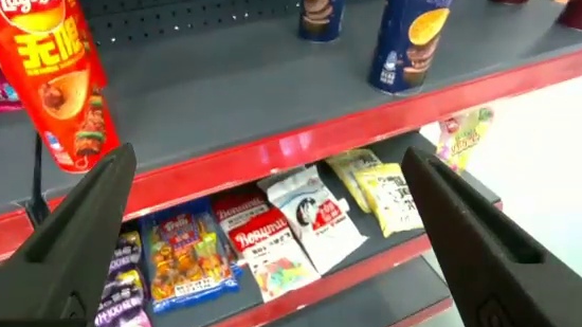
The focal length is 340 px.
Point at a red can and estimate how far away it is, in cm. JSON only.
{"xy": [50, 67], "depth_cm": 25.9}
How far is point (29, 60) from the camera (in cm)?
25.1
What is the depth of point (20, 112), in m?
0.41
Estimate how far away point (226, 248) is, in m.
0.71
